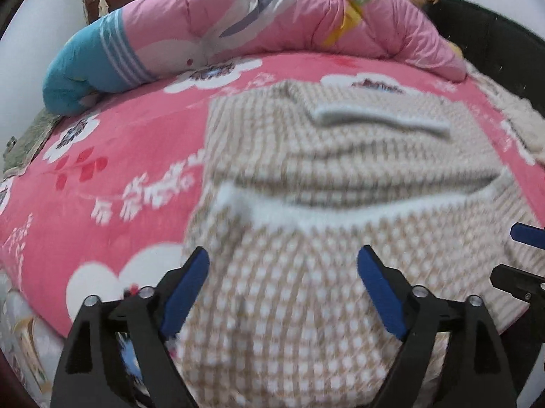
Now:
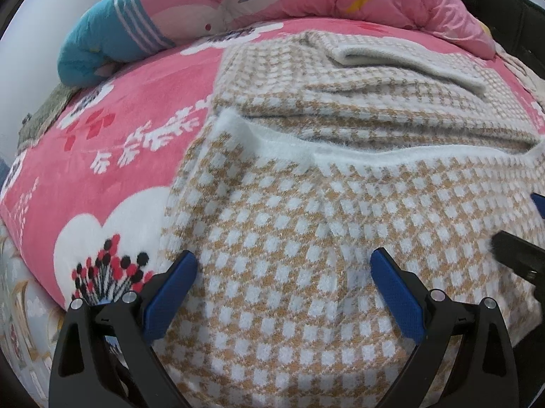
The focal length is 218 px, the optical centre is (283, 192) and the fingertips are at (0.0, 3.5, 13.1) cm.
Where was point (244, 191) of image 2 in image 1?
[244, 251]
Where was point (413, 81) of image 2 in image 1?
[382, 141]
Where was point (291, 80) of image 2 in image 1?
[275, 147]
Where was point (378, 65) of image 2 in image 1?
[351, 122]
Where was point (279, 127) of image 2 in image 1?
[268, 193]
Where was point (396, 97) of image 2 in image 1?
[366, 157]
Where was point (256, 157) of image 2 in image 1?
[252, 223]
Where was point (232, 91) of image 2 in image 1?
[226, 161]
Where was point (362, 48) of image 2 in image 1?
[337, 109]
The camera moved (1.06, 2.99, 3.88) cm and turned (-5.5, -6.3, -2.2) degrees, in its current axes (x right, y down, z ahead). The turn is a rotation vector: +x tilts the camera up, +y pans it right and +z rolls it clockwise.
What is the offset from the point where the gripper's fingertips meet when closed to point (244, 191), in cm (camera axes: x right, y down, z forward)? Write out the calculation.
In image 1: (244, 251)
Lens distortion: too large to triangulate
Depth ≈ 13.0 cm
Right of the camera = (x − centre x) × depth / focal length = (244 − 283) × 13.0 / 218 = -2.3 cm
Down from the camera = (y − centre y) × depth / focal length = (191 − 192) × 13.0 / 218 = -0.1 cm
From the fingertips = (right, down, depth) − fingertips = (-2.3, -0.1, 13.0) − (0.0, 3.5, 13.1) = (-2.3, -3.6, -0.1) cm
If I closed now, would that point be between the fingertips? no
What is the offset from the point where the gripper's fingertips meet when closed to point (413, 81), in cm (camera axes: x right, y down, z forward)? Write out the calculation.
In image 1: (382, 141)
Lens distortion: too large to triangulate
Depth ≈ 15.3 cm
Right of the camera ≈ 11.9 cm
Down from the camera ≈ -10.1 cm
From the fingertips = (right, down, depth) − fingertips = (11.9, -10.1, 15.3) − (0.0, 3.5, 13.1) = (11.9, -13.6, 2.2) cm
If I closed now, would that point be between the fingertips? no
